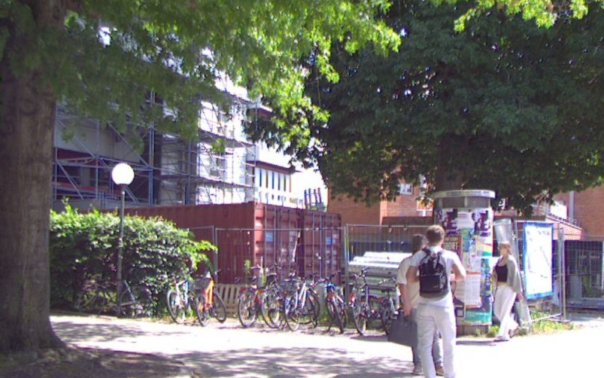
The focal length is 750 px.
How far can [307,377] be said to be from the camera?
8397 millimetres

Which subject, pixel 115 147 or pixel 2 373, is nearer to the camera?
pixel 2 373

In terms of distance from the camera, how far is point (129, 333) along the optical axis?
1209cm

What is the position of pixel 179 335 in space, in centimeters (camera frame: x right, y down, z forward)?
(-204, 232, 1210)

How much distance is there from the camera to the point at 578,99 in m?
25.3

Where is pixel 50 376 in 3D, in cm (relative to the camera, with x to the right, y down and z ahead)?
(-235, 167, 665)

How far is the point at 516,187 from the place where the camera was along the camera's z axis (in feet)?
97.9

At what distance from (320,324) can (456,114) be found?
1187cm

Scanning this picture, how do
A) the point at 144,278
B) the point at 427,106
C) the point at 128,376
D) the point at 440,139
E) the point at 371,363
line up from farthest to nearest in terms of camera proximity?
the point at 440,139
the point at 427,106
the point at 144,278
the point at 371,363
the point at 128,376

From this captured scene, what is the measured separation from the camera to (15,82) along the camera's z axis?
7347 mm

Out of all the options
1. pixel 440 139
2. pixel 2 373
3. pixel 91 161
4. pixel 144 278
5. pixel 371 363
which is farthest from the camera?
pixel 91 161

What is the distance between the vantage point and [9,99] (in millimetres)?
7353

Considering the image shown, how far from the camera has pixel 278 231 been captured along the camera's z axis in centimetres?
1861

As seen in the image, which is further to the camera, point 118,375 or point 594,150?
point 594,150

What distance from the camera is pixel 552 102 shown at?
24995 mm

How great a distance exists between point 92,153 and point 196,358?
72.3 feet

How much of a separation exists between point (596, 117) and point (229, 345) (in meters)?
20.3

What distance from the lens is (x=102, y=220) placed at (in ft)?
53.2

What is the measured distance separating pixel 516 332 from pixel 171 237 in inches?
295

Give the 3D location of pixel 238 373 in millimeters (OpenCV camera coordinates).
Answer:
(-738, 2032, 8416)

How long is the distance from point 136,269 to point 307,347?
5636mm

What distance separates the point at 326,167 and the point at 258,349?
19480 millimetres
